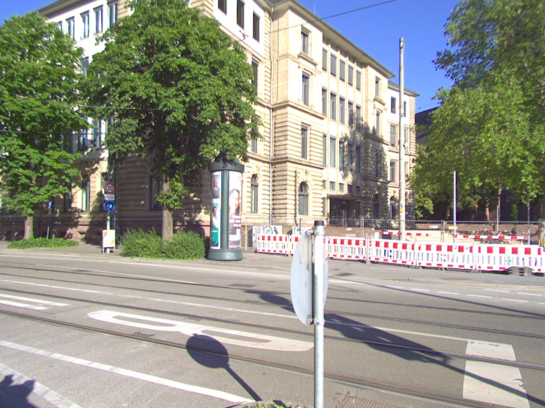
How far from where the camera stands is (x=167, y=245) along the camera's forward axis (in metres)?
18.9

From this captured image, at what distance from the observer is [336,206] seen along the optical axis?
46.2 metres

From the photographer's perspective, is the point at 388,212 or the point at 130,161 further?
the point at 388,212

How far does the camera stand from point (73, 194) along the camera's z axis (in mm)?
31565

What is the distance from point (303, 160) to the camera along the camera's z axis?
35.2 m

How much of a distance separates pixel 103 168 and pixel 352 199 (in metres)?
23.6

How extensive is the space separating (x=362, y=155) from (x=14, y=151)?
33.1m

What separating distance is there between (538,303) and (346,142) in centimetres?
3431

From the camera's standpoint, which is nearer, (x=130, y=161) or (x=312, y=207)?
(x=130, y=161)

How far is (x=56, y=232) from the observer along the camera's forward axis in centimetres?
3208

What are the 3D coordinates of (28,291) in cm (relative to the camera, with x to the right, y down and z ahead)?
(-557, 195, 884)

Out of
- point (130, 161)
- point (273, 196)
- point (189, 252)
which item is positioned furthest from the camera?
point (273, 196)

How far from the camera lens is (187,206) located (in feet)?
84.5

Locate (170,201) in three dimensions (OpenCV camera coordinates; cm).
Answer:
(-494, -12, 1915)

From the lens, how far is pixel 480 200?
69.9 m

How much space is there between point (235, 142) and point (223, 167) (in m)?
1.22

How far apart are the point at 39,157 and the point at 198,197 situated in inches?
390

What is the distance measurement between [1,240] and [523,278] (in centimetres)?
3963

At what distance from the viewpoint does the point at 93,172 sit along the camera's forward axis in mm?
30645

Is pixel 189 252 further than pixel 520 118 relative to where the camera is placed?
No

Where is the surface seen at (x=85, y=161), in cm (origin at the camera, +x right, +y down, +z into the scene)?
(-1479, -326, 3113)

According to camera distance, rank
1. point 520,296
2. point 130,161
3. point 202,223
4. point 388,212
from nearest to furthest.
1. point 520,296
2. point 202,223
3. point 130,161
4. point 388,212

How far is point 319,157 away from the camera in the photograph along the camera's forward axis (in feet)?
121
